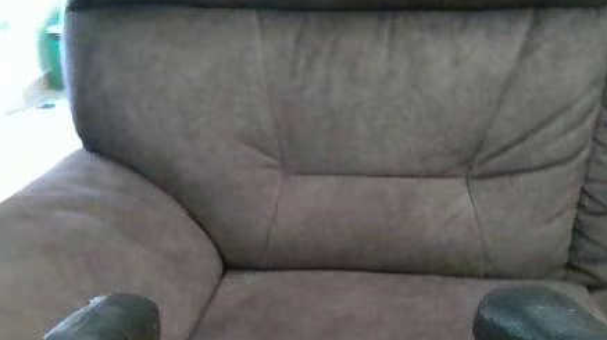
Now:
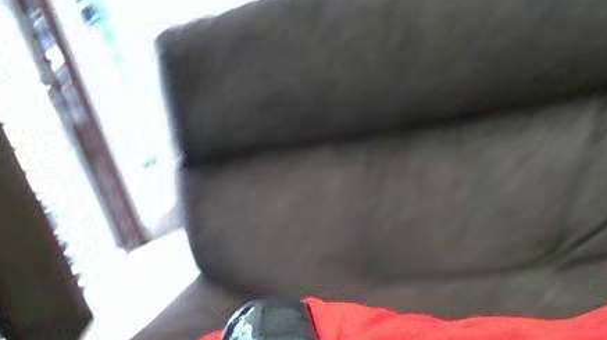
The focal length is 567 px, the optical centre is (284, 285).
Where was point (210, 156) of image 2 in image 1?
[109, 0]
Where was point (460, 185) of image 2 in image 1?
[391, 78]
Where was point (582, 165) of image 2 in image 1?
[510, 77]
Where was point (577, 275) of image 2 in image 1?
[486, 187]
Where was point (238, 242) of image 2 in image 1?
[138, 107]
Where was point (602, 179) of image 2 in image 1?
[525, 95]
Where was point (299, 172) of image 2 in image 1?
[218, 37]
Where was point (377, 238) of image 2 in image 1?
[296, 123]
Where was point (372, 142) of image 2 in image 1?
[305, 16]
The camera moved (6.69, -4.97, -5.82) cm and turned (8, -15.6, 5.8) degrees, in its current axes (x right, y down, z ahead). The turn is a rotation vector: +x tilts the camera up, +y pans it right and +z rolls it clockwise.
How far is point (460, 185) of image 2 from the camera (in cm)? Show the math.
Match in image 1: (391, 78)
Lens distortion: small
Without the rotation = (391, 78) rotated by (-8, 15.6, -5.8) degrees = (536, 132)
Shift in x = 536 - 460 = 76 px
Pixels from centre = 536 - 284 = 252 px
Depth = (focal length · move right - pixels from centre · move ahead) / shift = (567 · 6.69 - 252 · (-5.82)) / 76 = (3793.23 - (-1466.64)) / 76 = 5259.87 / 76 = 69.2 cm
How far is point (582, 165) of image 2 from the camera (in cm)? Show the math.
Match in image 1: (510, 77)
Lens distortion: small
Without the rotation = (510, 77) rotated by (-8, 15.6, -5.8) degrees = (677, 106)
Shift in x = 677 - 582 = 95 px
Pixels from centre = 677 - 284 = 393 px
Depth = (focal length · move right - pixels from centre · move ahead) / shift = (567 · 6.69 - 393 · (-5.82)) / 95 = (3793.23 - (-2287.26)) / 95 = 6080.49 / 95 = 64.0 cm
